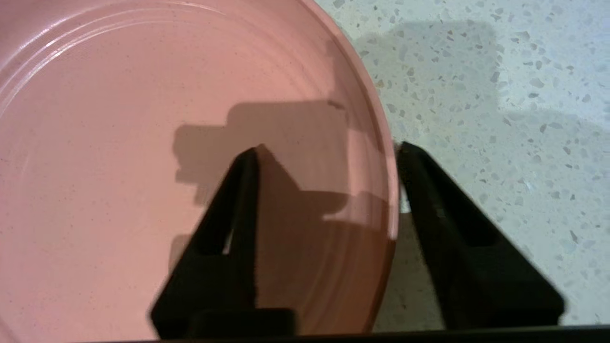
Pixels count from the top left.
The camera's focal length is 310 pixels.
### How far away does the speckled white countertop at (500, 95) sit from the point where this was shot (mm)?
approx. 130 mm

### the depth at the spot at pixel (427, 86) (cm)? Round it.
approx. 13 cm

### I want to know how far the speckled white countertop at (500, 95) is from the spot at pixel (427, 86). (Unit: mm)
approx. 30 mm

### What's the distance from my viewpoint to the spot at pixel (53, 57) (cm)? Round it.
approx. 15 cm

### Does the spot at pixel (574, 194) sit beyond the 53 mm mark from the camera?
yes

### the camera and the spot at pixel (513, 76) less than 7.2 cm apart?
no

